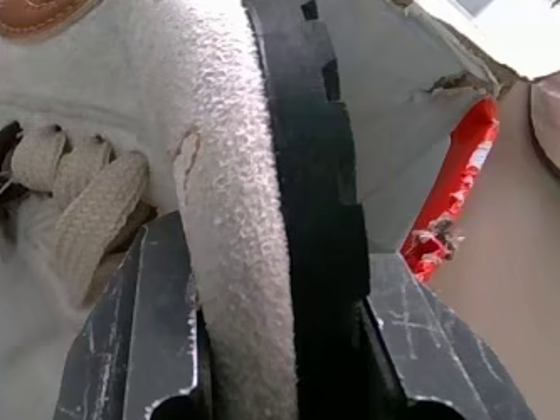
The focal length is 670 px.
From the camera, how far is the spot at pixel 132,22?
0.085 meters
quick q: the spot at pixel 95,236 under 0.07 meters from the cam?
No
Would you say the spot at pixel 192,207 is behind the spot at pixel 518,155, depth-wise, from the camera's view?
No
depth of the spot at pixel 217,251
0.068 meters
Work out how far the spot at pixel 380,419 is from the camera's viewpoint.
0.066 meters
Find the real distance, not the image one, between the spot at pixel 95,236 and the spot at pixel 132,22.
0.033 meters
